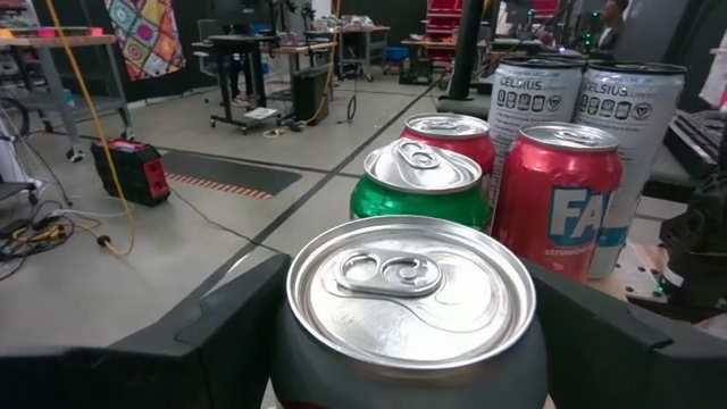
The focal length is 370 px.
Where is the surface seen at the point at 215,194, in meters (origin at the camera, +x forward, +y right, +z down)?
(2.617, -1.081, -0.093)

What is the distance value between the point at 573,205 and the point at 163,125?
4.65 meters

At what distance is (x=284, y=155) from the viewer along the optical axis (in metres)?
3.32

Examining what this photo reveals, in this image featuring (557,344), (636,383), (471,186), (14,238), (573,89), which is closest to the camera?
(636,383)

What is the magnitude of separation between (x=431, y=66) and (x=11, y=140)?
17.932 ft

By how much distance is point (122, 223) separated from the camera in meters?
2.27

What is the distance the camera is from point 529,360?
0.07 metres

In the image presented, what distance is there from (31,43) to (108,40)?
0.58 meters

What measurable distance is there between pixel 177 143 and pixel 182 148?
145 millimetres

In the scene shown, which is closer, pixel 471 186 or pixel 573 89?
pixel 471 186

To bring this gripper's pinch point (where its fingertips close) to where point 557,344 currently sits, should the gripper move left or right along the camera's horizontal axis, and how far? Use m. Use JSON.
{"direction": "right", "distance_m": 0.033}

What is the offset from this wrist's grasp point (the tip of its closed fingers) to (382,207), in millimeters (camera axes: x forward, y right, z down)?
(40, -4, -19)

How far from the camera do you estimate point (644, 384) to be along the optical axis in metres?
0.06

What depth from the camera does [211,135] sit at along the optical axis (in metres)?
3.77

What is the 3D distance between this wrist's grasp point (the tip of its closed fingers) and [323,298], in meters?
0.04

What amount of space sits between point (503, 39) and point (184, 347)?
3.99m

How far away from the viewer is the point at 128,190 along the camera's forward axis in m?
2.48

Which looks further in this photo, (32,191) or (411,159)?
(32,191)

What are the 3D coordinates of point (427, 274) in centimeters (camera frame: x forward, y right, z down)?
(8.1, 1.3, 1.5)

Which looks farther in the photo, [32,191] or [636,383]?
[32,191]

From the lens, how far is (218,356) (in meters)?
0.07

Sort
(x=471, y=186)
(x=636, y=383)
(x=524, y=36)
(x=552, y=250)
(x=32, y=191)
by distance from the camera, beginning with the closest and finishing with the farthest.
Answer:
(x=636, y=383), (x=471, y=186), (x=552, y=250), (x=32, y=191), (x=524, y=36)

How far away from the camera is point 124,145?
7.852 ft

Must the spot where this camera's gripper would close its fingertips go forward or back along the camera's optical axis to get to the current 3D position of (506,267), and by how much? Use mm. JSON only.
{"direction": "back", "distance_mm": 24}

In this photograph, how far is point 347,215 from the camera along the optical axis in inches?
94.29

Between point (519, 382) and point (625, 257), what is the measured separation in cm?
57.3

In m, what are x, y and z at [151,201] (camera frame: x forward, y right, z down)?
(2.438, -1.435, -0.041)
